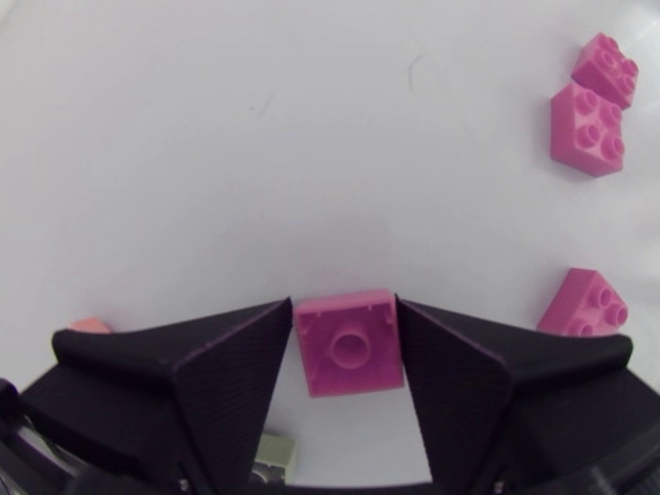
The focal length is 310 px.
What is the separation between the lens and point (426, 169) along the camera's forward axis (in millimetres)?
111

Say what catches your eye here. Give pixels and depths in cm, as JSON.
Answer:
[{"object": "red square plastic brick", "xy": [348, 360], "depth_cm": 9.5}]

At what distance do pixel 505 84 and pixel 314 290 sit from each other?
12.0cm

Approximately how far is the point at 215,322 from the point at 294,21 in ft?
0.424

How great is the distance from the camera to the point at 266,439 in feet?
0.373

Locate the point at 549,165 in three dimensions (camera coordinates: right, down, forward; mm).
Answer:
(94, -33, 106)

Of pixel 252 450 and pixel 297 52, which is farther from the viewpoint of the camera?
pixel 297 52

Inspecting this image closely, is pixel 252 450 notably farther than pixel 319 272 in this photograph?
No

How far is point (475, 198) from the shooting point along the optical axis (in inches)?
4.33

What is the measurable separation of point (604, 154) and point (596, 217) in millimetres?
32

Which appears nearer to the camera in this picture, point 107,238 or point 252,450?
point 252,450

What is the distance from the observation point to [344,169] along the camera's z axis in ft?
0.376

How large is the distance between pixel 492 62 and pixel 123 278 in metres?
0.199

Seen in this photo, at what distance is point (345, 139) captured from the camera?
114mm

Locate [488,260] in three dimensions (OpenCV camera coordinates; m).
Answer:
(0.061, 0.006, 0.110)

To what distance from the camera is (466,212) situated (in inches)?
4.35

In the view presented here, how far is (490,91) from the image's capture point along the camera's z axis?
10.7 cm

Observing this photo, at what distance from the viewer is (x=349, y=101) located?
4.47 inches
